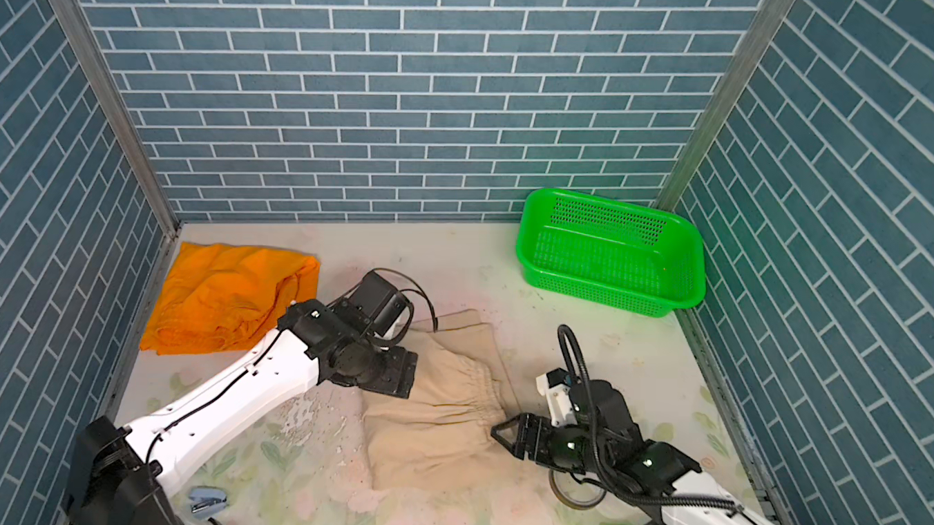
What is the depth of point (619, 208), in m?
1.176
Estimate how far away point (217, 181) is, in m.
1.196
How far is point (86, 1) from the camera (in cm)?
88.2
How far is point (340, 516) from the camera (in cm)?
82.4
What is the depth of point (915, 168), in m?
0.657
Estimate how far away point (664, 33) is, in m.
0.928
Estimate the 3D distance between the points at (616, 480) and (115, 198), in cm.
104.4
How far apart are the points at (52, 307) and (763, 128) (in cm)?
129.1
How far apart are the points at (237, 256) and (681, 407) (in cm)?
94.9
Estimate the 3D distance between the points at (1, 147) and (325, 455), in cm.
69.3
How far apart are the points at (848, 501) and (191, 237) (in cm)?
132.5
